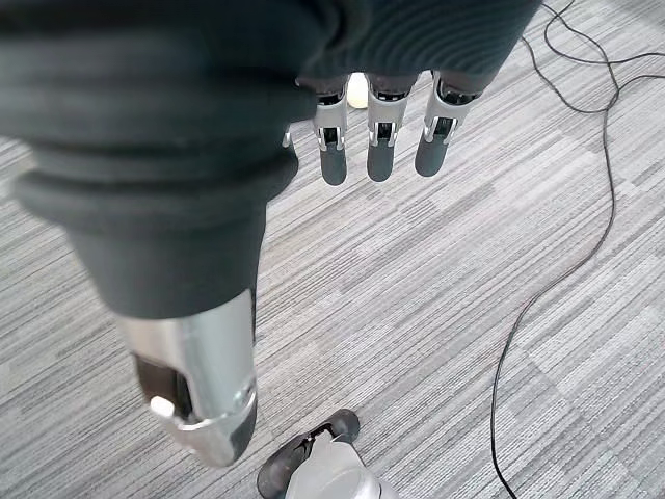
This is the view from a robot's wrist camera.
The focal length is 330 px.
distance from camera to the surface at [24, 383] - 0.582 m.
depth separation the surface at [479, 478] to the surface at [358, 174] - 0.219 m.
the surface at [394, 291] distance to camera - 0.624 m.
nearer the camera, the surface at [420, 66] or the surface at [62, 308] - The surface at [420, 66].
